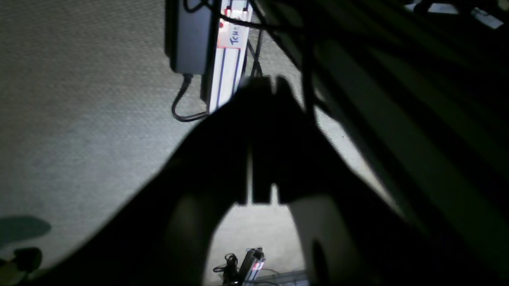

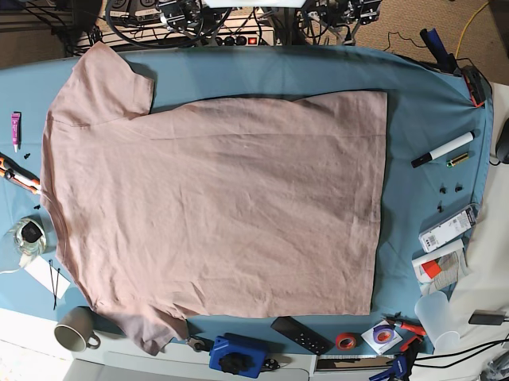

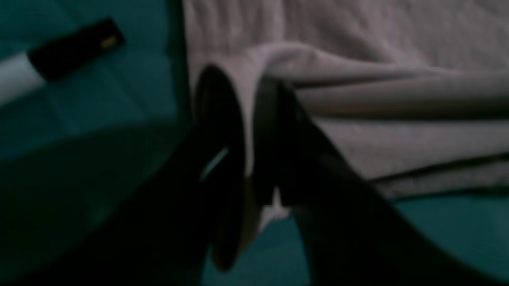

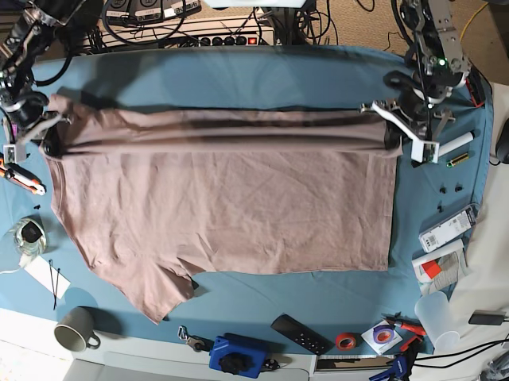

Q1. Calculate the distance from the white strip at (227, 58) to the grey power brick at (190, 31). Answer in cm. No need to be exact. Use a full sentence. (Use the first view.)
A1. Between the white strip at (227, 58) and the grey power brick at (190, 31), the distance is 9 centimeters.

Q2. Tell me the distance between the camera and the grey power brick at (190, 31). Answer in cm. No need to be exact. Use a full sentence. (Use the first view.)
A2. From where the picture was taken, the grey power brick at (190, 31) is about 52 centimeters away.

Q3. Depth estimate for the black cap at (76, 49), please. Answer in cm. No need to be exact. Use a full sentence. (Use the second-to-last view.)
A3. From where the picture was taken, the black cap at (76, 49) is about 14 centimeters away.

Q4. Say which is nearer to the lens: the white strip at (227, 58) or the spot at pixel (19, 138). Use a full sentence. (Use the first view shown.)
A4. The nearer to the camera, of the white strip at (227, 58) and the spot at pixel (19, 138), is the white strip at (227, 58).

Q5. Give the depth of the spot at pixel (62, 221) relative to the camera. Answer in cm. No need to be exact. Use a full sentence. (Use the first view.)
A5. The distance between the lens and the spot at pixel (62, 221) is 91 centimeters.

